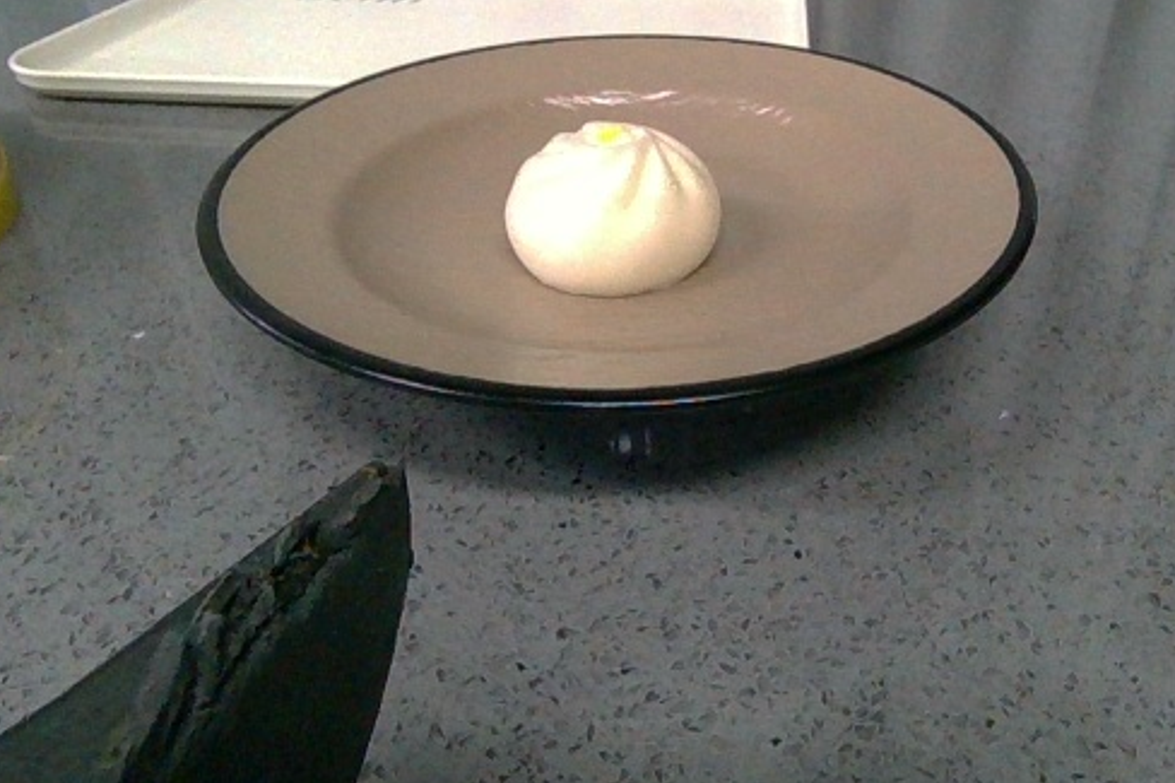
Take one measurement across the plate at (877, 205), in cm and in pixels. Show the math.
Real size ≈ 20.7 cm
Opposite edges: (198, 222), (1034, 222)
Apparent size = 1034 - 198 = 836 px
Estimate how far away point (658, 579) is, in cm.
20.3
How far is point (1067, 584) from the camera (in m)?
0.204
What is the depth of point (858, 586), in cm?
20.3
